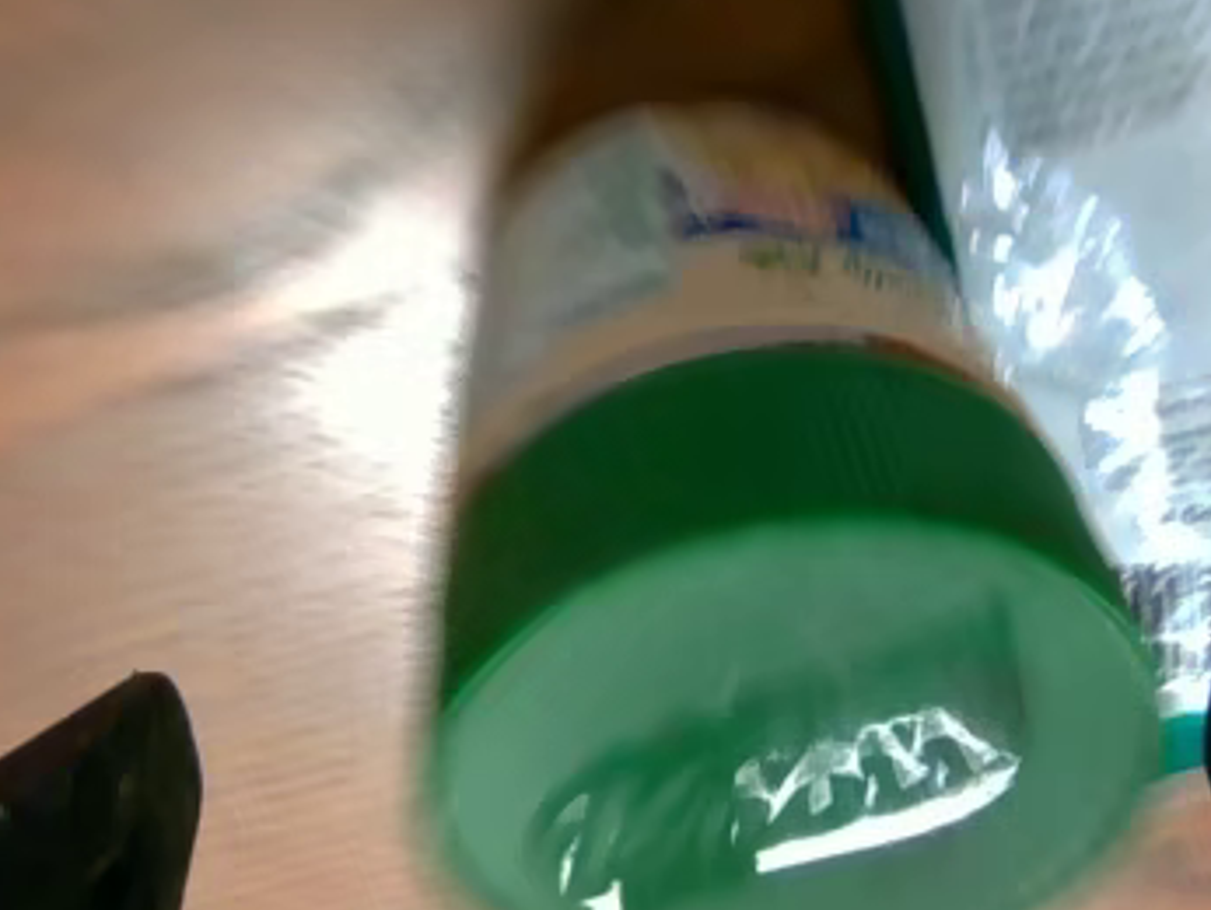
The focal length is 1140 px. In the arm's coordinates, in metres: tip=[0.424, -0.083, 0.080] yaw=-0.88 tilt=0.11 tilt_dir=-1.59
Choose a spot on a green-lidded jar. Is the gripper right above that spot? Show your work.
Green-lidded jar: pixel (796, 736)
Where the gripper would land: (666, 712)
Offset right in the picture ≈ 0.012 m
Offset up in the picture ≈ -0.005 m
Picture right, in the arm's axes = (cos(yaw), sin(yaw)) = (cos(-0.88), sin(-0.88)) = (0.637, -0.771)
Picture up, in the arm's axes = (-sin(yaw), cos(yaw)) = (0.771, 0.637)
Move = offset right * picture right + offset up * picture up = 0.012 * (0.637, -0.771) + (-0.005) * (0.771, 0.637) = (0.004, -0.012) m
Target = tip + move = (0.424, -0.083) + (0.004, -0.012) = (0.428, -0.095) m
Length of the move = sqrt(0.004^2 + (-0.012)^2) = 0.013 m
Lined up (within 0.02 m)? 0.013 < 0.02, so yes
